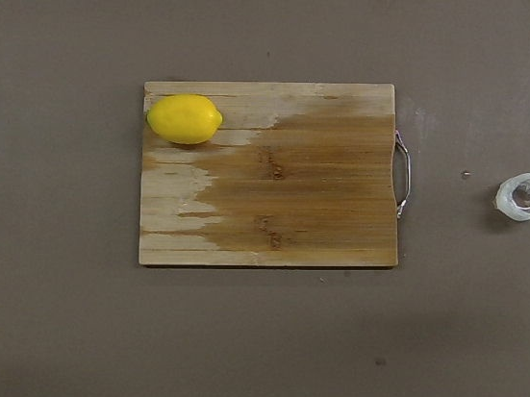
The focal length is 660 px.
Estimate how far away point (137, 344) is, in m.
0.852
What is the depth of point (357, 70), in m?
0.900
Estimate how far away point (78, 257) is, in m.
0.860
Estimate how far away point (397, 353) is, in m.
0.851
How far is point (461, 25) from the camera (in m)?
0.919
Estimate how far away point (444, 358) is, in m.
0.853
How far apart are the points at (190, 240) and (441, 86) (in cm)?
39.6
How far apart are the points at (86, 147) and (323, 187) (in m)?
0.323
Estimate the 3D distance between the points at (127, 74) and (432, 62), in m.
0.417
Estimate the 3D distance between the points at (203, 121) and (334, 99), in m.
0.184
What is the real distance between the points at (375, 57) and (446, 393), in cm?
45.4
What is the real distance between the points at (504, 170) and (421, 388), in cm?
30.8
